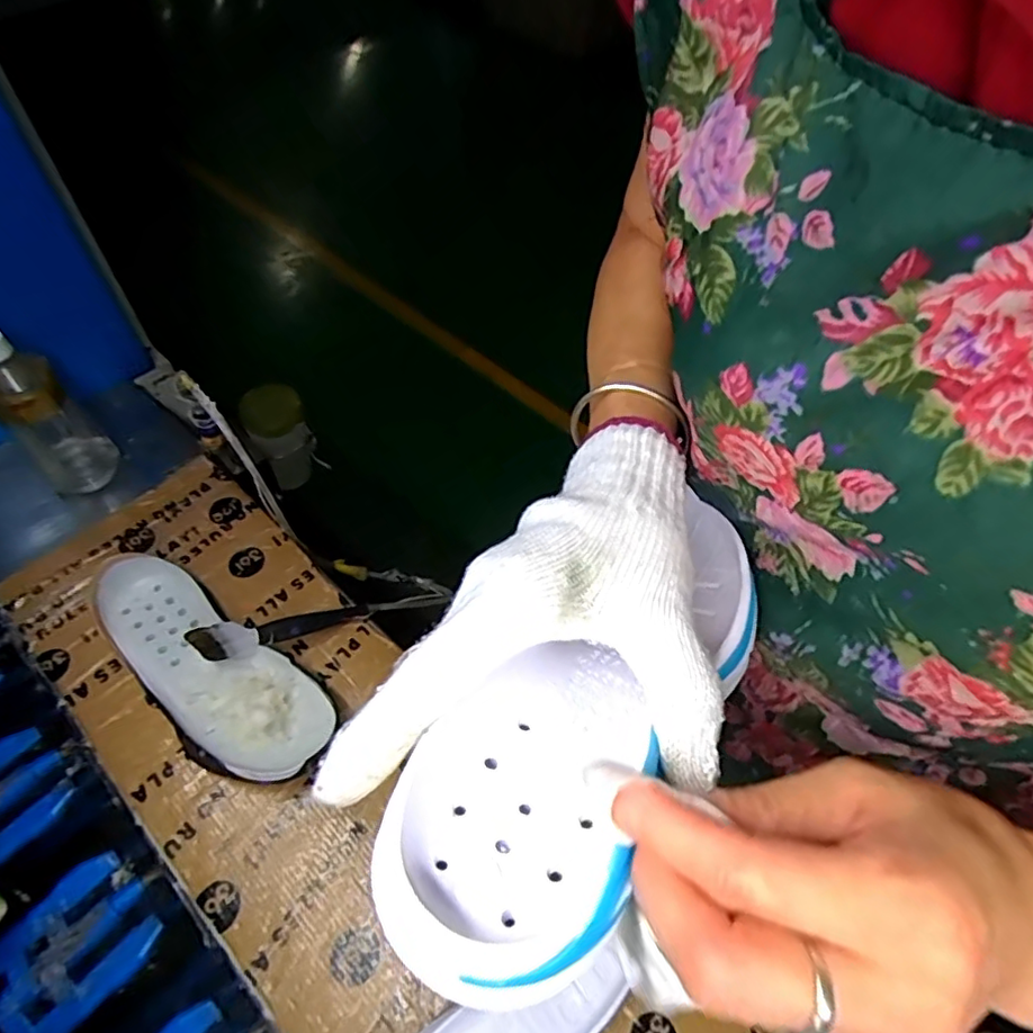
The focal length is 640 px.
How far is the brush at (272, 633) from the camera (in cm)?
57.3
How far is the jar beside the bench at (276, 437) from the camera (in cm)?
87.3
